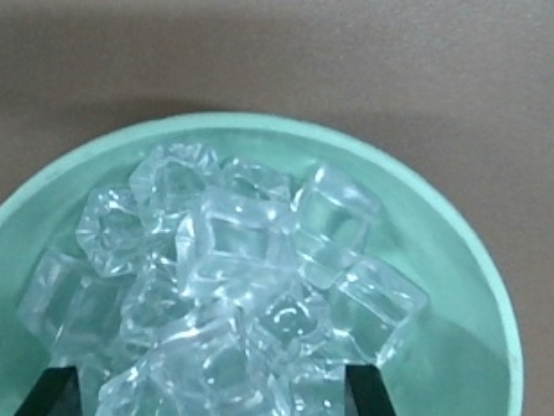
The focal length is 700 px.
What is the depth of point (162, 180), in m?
0.175
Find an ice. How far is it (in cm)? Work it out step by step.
Pixel: (171, 178)
Opposite edges: (140, 218), (199, 144)
Size in the image = sqrt((199 - 140)^2 + (218 - 144)^2) = 95 px
Physical size: about 2.5 cm
Distance from the camera = focal length * physical size / size in the image = 700 * 2.5 / 95 = 18.4 cm
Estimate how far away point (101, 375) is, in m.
0.188
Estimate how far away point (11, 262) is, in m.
0.169
